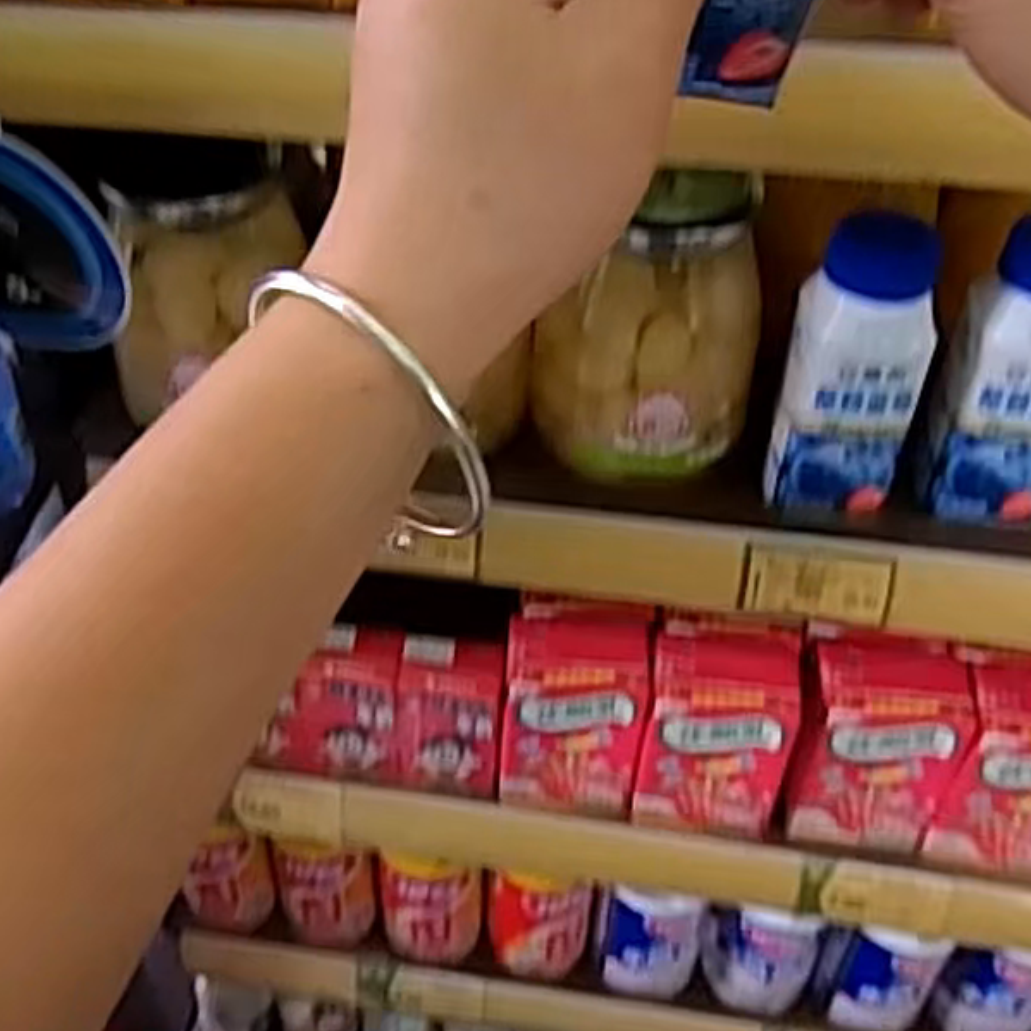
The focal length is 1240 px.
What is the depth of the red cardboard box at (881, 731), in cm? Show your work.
Endpoints: (880, 634), (880, 852)
Physical size ≈ 10.6 cm
Size in pixels = 852 − 634 = 218 px
Depth = focal length × physical size / size in pixels = 1240 × 10.6 / 218 = 60.3 cm
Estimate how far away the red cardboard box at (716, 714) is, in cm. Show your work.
Endpoints: (737, 623), (705, 832)
Physical size ≈ 10.4 cm
Size in pixels = √((737 − 705)² + (832 − 623)²) = 211 px
Depth = focal length × physical size / size in pixels = 1240 × 10.4 / 211 = 61.1 cm
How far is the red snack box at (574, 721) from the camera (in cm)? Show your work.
Endpoints: (574, 603), (574, 812)
Physical size ≈ 10.5 cm
Size in pixels = 812 − 603 = 209 px
Depth = focal length × physical size / size in pixels = 1240 × 10.5 / 209 = 62.3 cm
